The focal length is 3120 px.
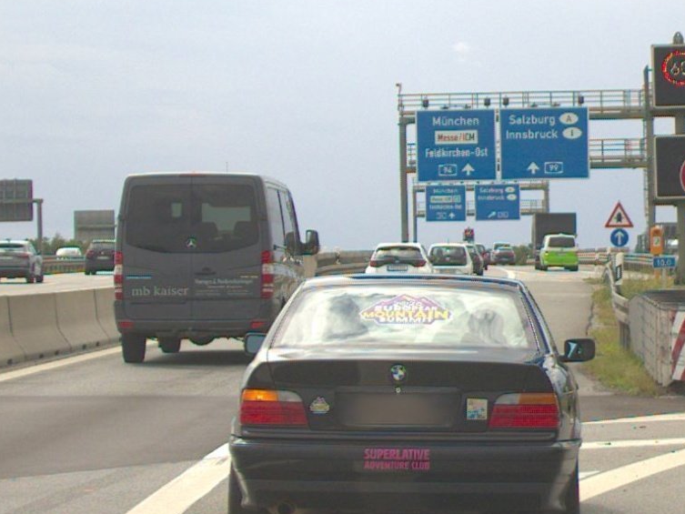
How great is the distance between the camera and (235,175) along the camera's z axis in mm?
36554

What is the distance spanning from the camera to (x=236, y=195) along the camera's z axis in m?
36.6

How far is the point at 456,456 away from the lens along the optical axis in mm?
13914

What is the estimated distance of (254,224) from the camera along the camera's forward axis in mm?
36570

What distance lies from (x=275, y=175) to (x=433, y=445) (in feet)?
74.6

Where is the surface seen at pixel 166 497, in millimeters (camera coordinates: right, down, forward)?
(-1032, 1400, 18312)

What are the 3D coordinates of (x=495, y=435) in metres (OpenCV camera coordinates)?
(0.69, 0.80, 13.96)

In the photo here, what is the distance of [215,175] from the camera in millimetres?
36576

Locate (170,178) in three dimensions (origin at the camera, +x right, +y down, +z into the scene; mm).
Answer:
(-2010, -910, 36560)

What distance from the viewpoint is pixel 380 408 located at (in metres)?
14.0

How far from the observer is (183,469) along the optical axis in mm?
20319

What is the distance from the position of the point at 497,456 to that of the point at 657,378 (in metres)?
17.7

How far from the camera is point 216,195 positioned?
36661 millimetres

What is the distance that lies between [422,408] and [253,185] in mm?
22585

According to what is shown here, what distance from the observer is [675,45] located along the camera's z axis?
77873 mm
